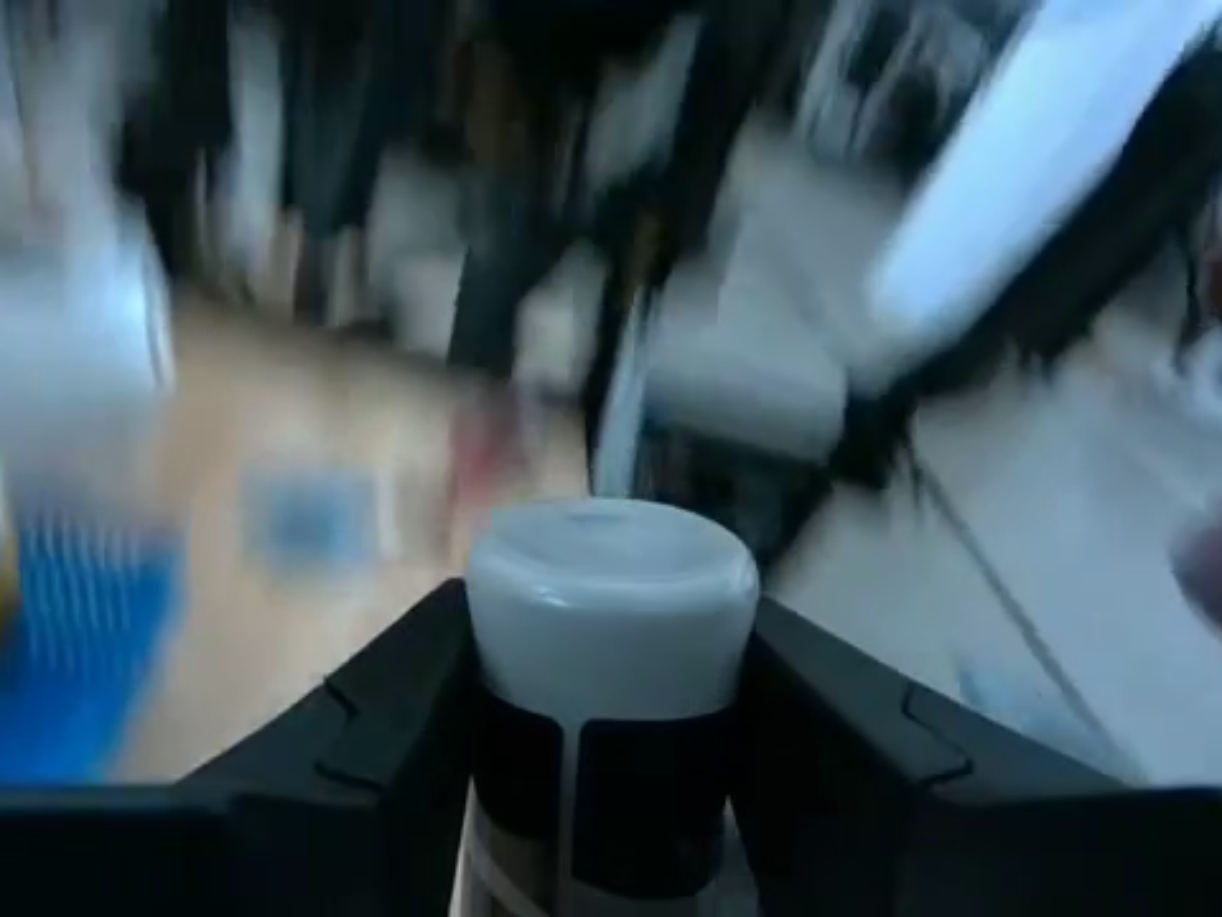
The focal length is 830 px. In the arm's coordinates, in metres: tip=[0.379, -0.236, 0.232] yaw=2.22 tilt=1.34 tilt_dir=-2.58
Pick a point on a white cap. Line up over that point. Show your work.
White cap: pixel (612, 668)
Where the gripper would land: (595, 610)
Gap right in the image: about -0.006 m, after correcting for the viewing angle (in raw pixels, the point is right of the landing spot)
Gap up in the image: about -0.024 m
Image right, in the arm's axes = (cos(yaw), sin(yaw)) = (cos(2.22), sin(2.22)) = (-0.605, 0.797)
Image up, in the arm's axes = (-sin(yaw), cos(yaw)) = (-0.797, -0.605)
Move = gap right * image right + gap up * image up = -0.006 * (-0.605, 0.797) + (-0.024) * (-0.797, -0.605) = (0.023, 0.010) m
Goal = tip + move = (0.379, -0.236) + (0.023, 0.010) = (0.402, -0.226) m
Length of the move = sqrt(0.023^2 + 0.010^2) = 0.025 m
Lined up already (within 0.02 m)? 0.025 >= 0.02, so no
